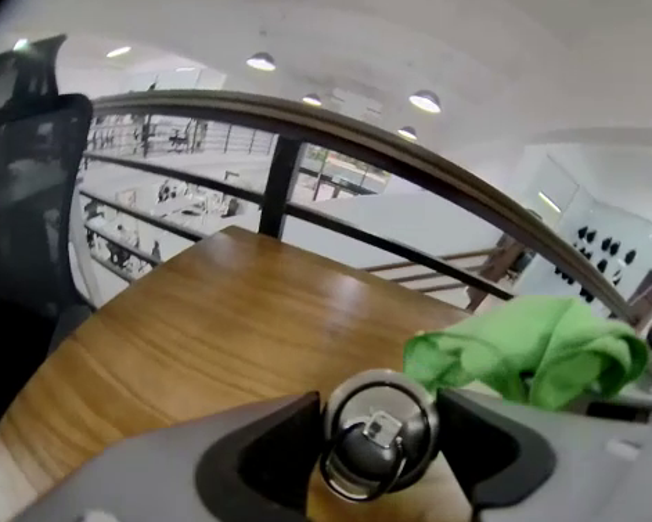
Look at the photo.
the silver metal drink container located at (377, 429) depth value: 3.1 in
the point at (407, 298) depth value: 15.9 in
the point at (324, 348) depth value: 9.9 in
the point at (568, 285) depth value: 70.8 in
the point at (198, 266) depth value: 13.0 in
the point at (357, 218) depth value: 77.9 in
